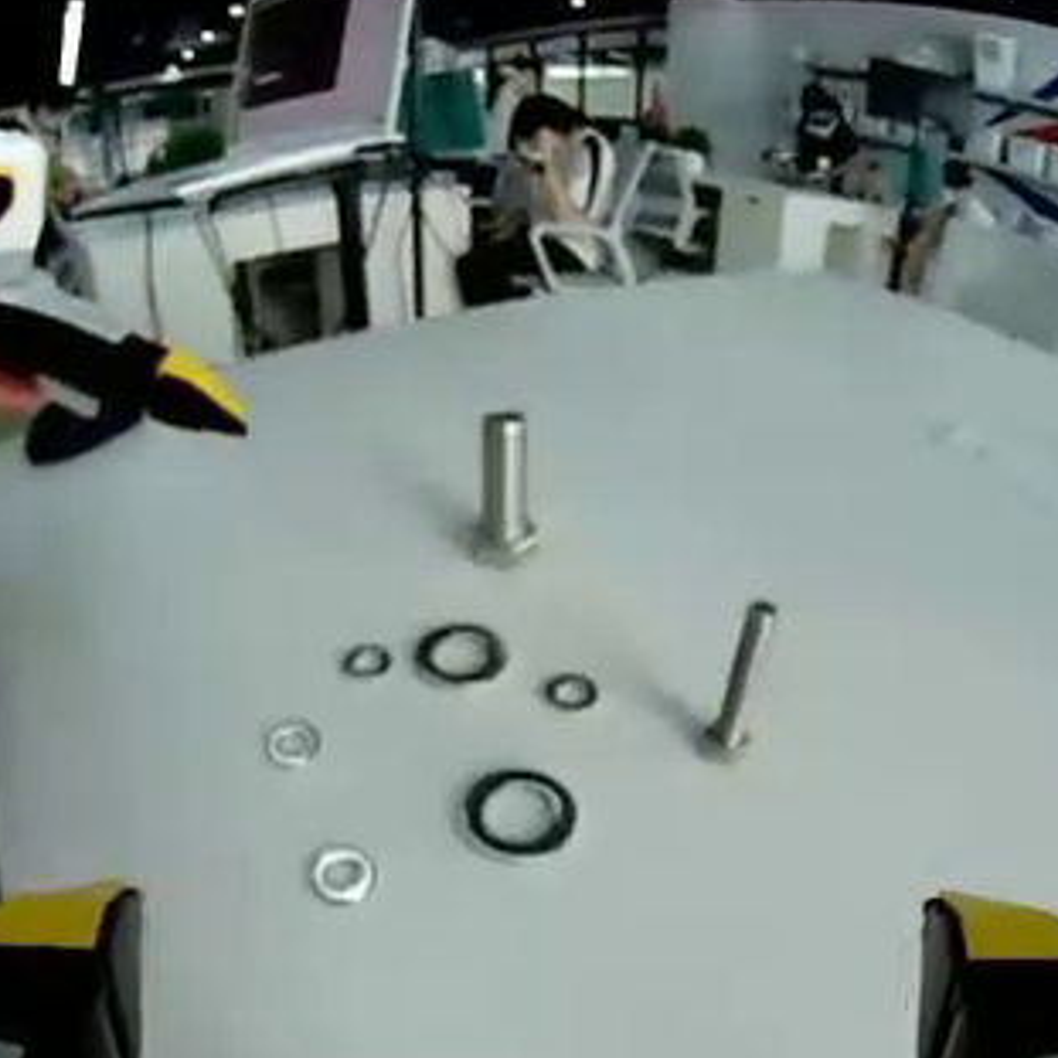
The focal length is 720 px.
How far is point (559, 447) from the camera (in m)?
0.429
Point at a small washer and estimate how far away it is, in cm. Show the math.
Pixel: (440, 641)
Edges: (416, 654), (505, 654)
Span in the image = 505 − 416 = 89 px
Real span ≈ 3.4 cm
Distance from the camera = focal length × real span ÷ span in the image = 720 × 3.4 ÷ 89 = 27.5 cm
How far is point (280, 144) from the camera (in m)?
0.696
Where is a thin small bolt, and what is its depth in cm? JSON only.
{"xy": [726, 736], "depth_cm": 23.1}
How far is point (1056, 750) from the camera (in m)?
0.221
